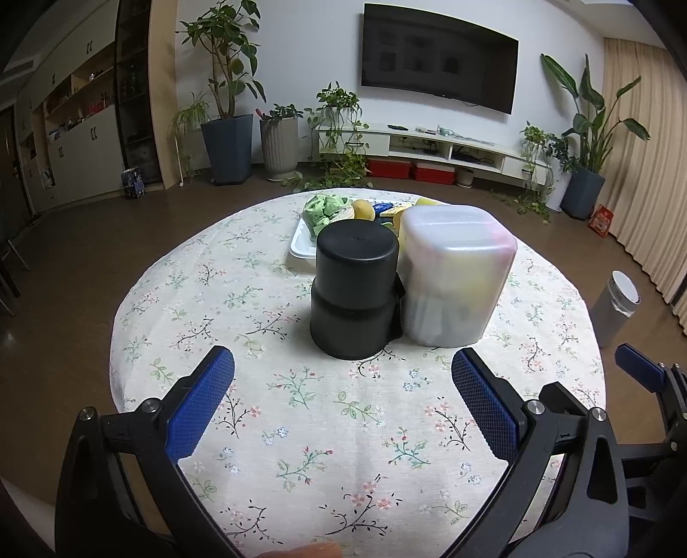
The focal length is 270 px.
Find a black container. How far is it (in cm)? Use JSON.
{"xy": [356, 293], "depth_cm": 20.5}
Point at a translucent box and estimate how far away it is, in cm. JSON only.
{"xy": [456, 258], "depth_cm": 19.7}
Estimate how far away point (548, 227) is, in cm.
157.9
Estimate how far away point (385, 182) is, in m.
1.89
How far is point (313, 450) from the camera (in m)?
0.18
